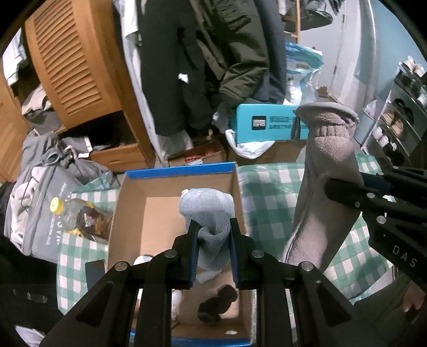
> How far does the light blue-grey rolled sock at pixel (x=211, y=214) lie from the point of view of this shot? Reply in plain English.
The image puts the light blue-grey rolled sock at pixel (x=211, y=214) at a depth of 109 millimeters.
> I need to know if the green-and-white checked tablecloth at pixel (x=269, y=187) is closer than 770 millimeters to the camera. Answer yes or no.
yes
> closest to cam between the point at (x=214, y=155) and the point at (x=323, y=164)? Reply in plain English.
In the depth comparison of the point at (x=214, y=155) and the point at (x=323, y=164), the closer one is the point at (x=323, y=164).
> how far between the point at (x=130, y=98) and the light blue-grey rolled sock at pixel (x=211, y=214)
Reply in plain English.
The real-world distance between the point at (x=130, y=98) and the light blue-grey rolled sock at pixel (x=211, y=214) is approximately 715 millimeters.
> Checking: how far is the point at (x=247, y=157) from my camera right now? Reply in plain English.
The distance from the camera to the point at (x=247, y=157) is 569 millimeters.
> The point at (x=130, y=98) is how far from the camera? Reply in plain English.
The image puts the point at (x=130, y=98) at a depth of 594 millimeters.
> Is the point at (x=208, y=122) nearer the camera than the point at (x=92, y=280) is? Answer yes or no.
no
